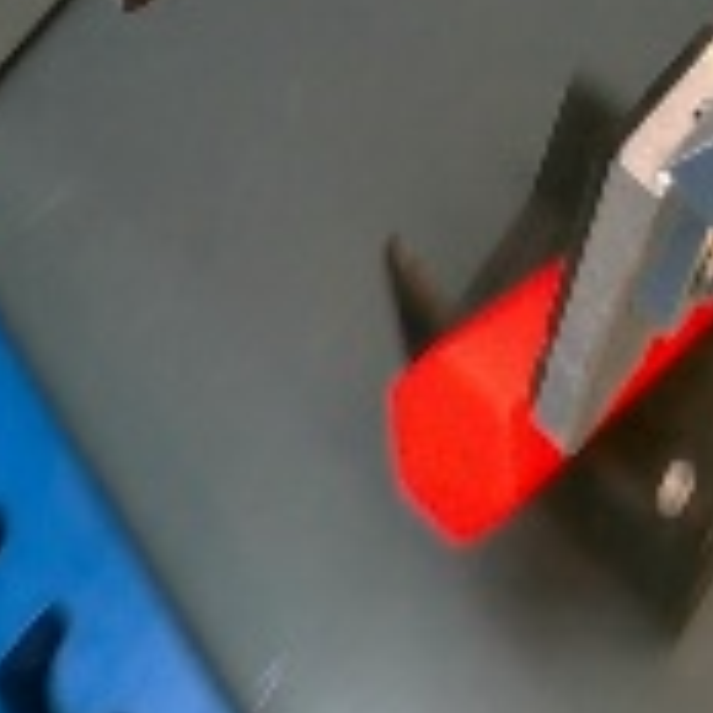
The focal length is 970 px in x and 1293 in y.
**Question:** Is it more than 20 cm from the camera to the surface at (x=580, y=556)? Yes or no?
**Answer:** yes

**Question:** I want to know how far the surface at (x=279, y=15) is from the camera. Answer in cm.
**Answer:** It's 46.4 cm away.

**Question:** Compare the depth of the surface at (x=586, y=525) and the surface at (x=107, y=421). Which is farther?
**Answer:** That would be the surface at (x=107, y=421).

